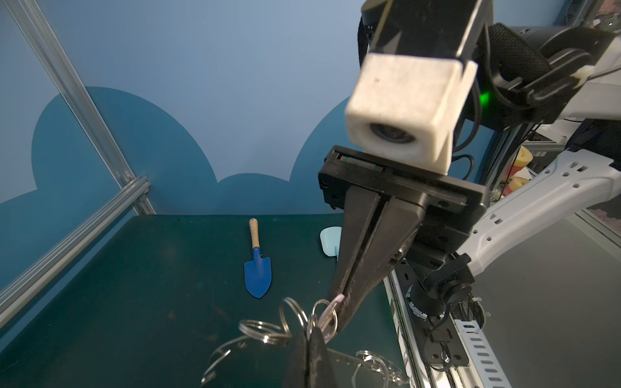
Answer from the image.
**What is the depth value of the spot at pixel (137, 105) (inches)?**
20.3 in from the camera.

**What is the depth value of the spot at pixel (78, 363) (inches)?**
14.4 in from the camera.

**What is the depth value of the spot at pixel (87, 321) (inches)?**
16.5 in from the camera.

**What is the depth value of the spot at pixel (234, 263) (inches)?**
20.1 in from the camera.

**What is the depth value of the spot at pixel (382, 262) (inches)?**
5.0 in from the camera.

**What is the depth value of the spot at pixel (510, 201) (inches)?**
12.0 in from the camera.

